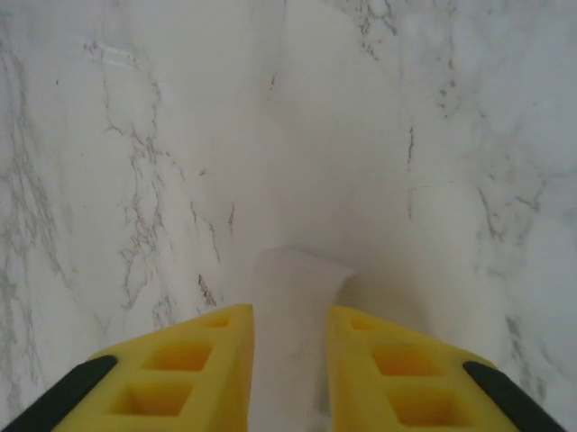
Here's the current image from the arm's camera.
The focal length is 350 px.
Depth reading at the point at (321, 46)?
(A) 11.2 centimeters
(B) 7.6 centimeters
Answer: A
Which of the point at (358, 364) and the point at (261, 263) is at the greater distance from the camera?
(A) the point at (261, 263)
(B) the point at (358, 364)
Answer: A
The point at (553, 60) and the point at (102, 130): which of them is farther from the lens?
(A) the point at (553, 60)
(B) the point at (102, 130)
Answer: B
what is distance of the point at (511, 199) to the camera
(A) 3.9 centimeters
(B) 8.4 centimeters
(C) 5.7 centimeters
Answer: B
